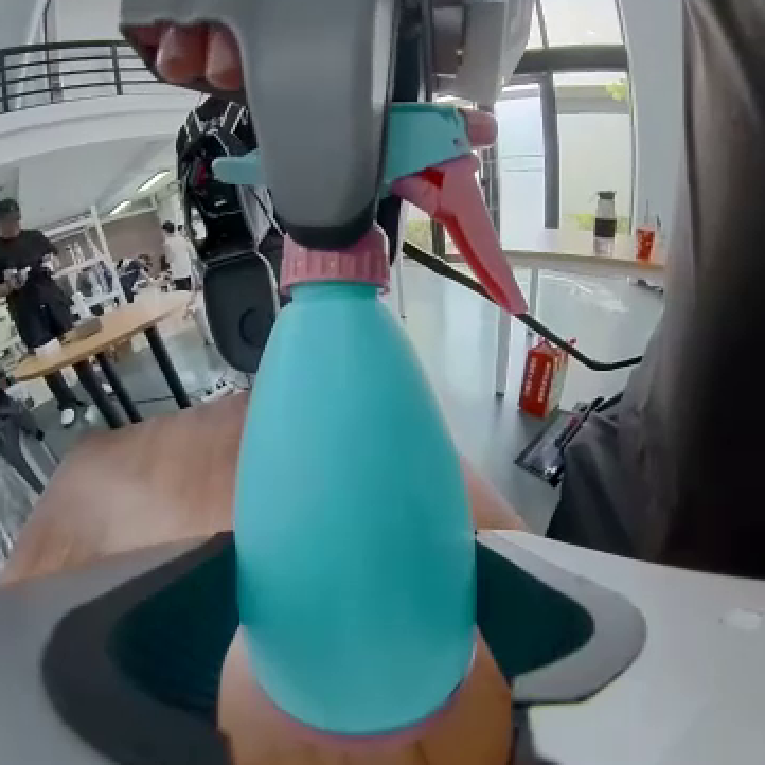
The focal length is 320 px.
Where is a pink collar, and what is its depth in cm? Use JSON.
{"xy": [333, 263], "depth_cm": 9.6}
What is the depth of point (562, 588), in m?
0.060
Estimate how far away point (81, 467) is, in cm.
40.7
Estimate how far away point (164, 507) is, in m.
0.324
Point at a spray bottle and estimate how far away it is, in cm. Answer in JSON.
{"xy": [354, 503], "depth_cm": 7.9}
